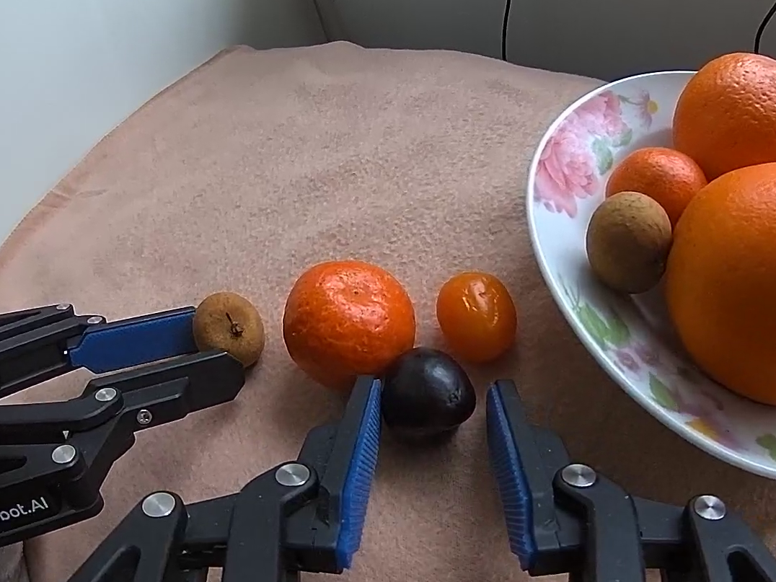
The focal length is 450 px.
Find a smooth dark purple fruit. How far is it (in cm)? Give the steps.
Pixel: (428, 394)
Endpoints: (428, 348), (428, 438)
Size in pixels = 438 - 348 = 90 px
Actual size ≈ 2.4 cm
Distance = focal length × actual size / size in pixels = 450 × 2.4 / 90 = 12.0 cm
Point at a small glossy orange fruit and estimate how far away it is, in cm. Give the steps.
Pixel: (475, 314)
Endpoints: (462, 272), (492, 361)
Size in pixels = √((492 - 462)² + (361 - 272)²) = 94 px
Actual size ≈ 2.8 cm
Distance = focal length × actual size / size in pixels = 450 × 2.8 / 94 = 13.4 cm
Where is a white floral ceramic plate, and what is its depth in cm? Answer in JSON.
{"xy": [542, 199], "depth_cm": 13.3}
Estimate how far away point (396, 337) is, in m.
0.12
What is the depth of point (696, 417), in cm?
8.4
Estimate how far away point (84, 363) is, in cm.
12.8
